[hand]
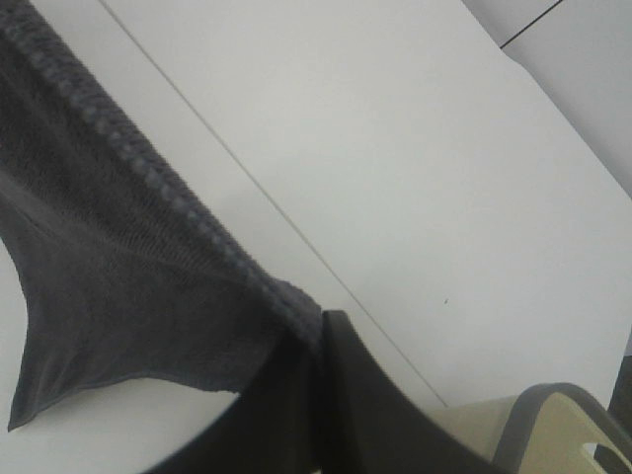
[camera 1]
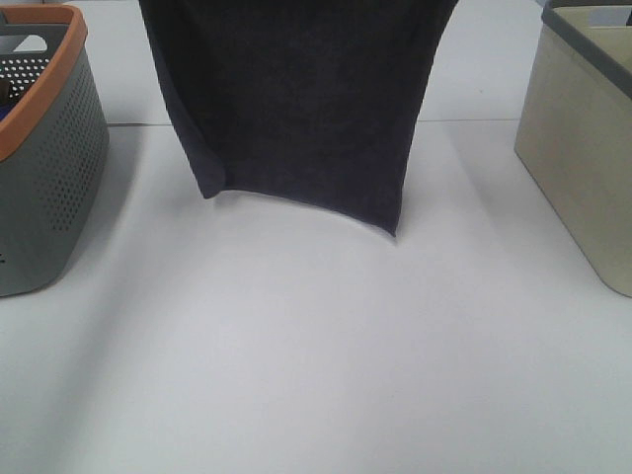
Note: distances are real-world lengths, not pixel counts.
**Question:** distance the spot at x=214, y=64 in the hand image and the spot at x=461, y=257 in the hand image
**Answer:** about 35.6 centimeters

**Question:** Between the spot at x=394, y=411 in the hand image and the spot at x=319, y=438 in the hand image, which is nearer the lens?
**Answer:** the spot at x=394, y=411 in the hand image

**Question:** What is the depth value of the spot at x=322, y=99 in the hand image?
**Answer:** about 56.6 centimeters

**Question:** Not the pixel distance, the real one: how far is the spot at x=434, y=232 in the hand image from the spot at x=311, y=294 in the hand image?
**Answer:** about 18.8 centimeters

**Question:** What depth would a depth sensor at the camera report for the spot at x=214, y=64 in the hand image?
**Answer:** about 50.9 centimeters

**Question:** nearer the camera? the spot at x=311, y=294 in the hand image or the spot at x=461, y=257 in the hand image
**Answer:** the spot at x=311, y=294 in the hand image

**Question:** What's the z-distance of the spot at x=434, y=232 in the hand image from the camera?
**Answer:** about 58.3 centimeters

